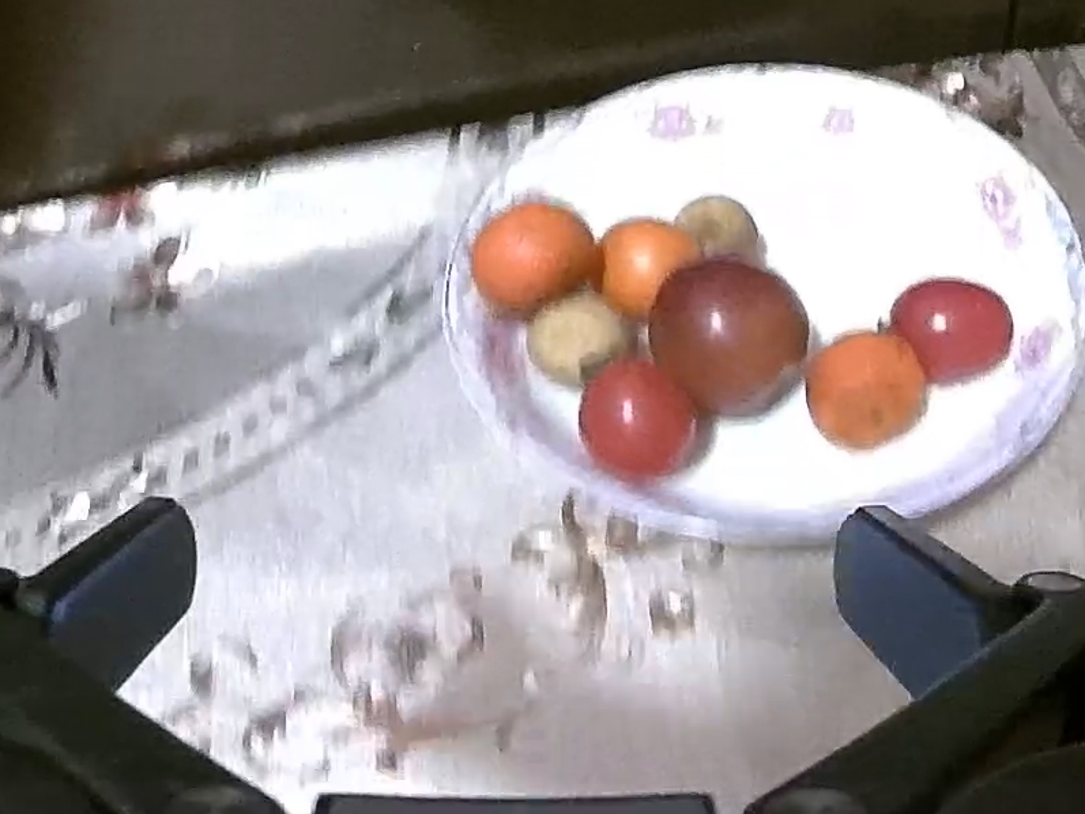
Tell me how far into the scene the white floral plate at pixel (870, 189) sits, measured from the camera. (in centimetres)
30.7cm, roughly.
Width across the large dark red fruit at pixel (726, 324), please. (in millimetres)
The large dark red fruit at pixel (726, 324): about 40mm.
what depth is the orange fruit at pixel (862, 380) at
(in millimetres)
Maybe 232mm.
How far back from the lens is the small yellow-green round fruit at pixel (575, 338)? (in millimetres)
Maybe 257mm.
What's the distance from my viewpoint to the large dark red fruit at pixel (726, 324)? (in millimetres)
I'd estimate 238mm.
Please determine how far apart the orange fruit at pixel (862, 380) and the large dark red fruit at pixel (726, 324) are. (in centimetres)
~3.6cm
